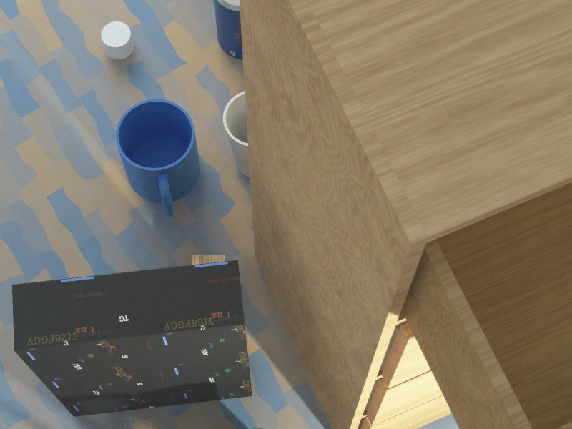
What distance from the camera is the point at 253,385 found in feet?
4.07

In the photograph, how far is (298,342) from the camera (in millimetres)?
1213

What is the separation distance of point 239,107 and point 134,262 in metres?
0.21

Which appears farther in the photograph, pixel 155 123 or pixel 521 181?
pixel 155 123

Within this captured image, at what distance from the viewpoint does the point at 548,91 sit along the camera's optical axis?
2.026 ft

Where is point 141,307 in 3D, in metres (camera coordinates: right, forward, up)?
(-0.124, 0.963, -0.079)

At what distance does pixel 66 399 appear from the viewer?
114.3cm

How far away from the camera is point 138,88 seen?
1371 mm

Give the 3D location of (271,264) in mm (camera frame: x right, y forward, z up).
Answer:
(-15, 1179, -53)

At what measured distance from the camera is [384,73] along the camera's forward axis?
621 mm

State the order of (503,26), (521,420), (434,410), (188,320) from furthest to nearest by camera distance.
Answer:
1. (434,410)
2. (188,320)
3. (503,26)
4. (521,420)

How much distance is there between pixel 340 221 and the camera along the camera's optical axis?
2.424 feet

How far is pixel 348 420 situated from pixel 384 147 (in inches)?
20.64

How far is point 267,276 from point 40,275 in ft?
0.86

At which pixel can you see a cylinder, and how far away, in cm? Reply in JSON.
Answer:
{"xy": [117, 40], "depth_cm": 135.9}

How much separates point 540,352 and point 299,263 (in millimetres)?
298

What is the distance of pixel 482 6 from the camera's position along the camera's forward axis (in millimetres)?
637

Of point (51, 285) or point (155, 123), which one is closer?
point (51, 285)
